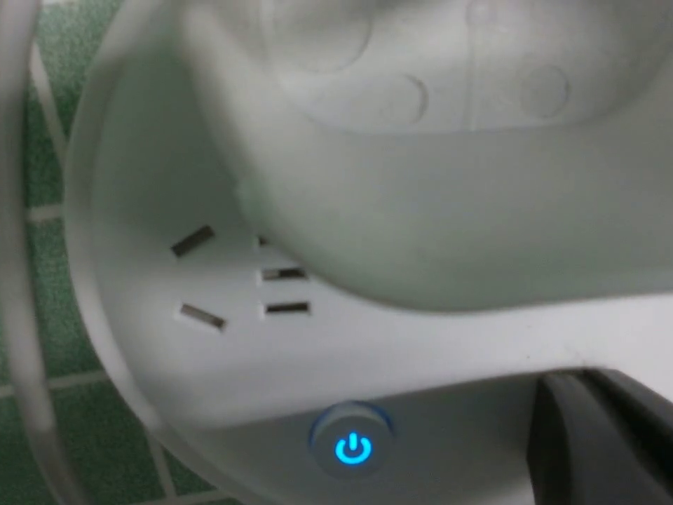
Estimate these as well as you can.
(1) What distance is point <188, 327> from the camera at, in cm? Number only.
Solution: 10.6
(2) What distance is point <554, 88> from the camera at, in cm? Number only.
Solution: 10.1
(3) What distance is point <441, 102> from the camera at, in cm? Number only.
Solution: 9.9
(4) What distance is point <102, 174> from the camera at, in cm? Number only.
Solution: 9.7
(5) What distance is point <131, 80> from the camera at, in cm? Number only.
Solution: 9.2
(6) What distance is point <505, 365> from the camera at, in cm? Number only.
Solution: 11.5
